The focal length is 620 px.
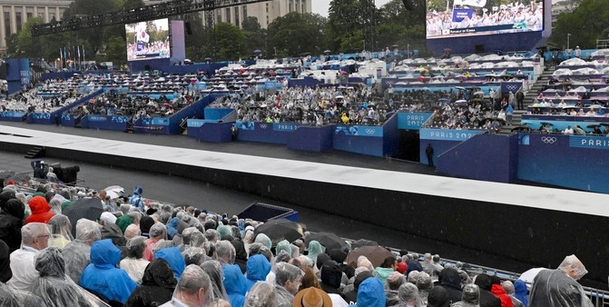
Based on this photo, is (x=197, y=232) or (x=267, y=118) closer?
(x=197, y=232)

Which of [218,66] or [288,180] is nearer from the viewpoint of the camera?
[288,180]

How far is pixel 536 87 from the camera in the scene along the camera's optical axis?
73.5ft

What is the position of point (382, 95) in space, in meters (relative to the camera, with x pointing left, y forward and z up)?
(-3.00, 25.47, 2.28)

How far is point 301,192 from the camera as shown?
12562mm

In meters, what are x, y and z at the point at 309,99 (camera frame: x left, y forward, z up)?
(-0.10, 27.09, 2.32)

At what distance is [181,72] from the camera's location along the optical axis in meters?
40.3

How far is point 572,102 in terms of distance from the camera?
20009 millimetres

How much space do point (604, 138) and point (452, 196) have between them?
863cm

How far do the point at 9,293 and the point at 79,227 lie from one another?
91.2 inches

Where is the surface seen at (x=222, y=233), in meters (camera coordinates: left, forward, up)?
(0.95, 7.02, -0.92)

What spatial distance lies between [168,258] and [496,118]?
54.5 feet

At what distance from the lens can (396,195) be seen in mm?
11215

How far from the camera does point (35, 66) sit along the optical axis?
188 ft

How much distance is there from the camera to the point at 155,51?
42.9 metres

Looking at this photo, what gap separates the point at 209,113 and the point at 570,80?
14.6 meters

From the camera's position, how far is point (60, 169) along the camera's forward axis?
14109mm

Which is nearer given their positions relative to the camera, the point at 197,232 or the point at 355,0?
the point at 197,232

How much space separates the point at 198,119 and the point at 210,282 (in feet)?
84.8

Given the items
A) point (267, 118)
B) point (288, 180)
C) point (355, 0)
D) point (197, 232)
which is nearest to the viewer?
point (197, 232)

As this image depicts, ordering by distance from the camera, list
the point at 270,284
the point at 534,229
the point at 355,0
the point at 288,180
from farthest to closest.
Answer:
the point at 355,0 → the point at 288,180 → the point at 534,229 → the point at 270,284

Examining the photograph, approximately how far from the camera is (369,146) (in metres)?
22.2

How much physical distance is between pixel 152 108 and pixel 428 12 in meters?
14.2
